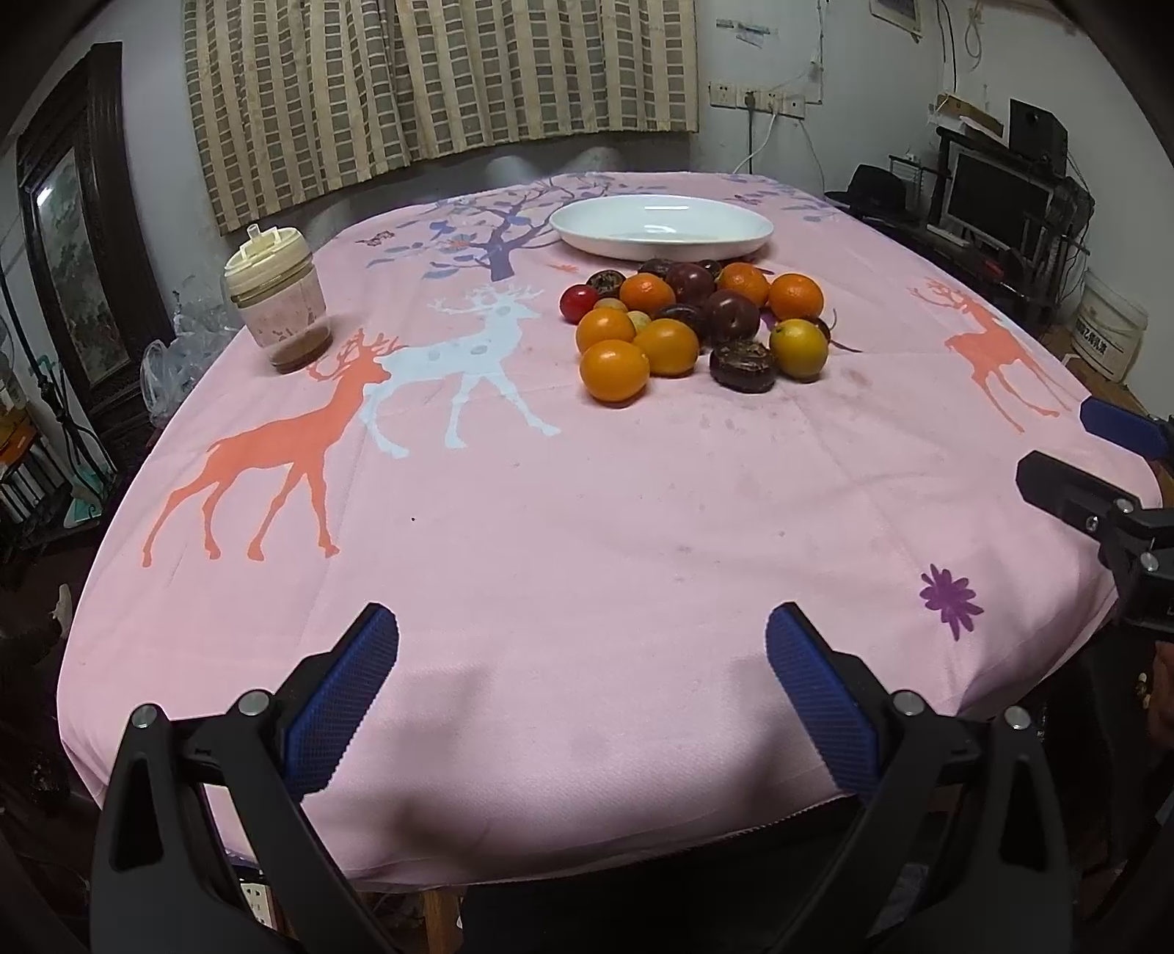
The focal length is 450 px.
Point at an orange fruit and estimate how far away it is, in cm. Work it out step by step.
Location: (613, 369)
Edge pixels: (580, 371), (649, 371)
Apparent span = 649 - 580 = 69 px
Physical span ~ 3.9 cm
Distance = focal length * physical span / apparent span = 450 * 3.9 / 69 = 25.4 cm
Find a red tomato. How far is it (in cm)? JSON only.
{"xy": [577, 299], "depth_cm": 31.8}
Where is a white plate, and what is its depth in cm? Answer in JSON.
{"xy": [617, 227], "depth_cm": 50.1}
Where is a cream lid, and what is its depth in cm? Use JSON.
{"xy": [271, 253], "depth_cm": 26.8}
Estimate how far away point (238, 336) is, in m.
0.41
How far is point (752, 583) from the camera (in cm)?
16.2
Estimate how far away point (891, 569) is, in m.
0.15
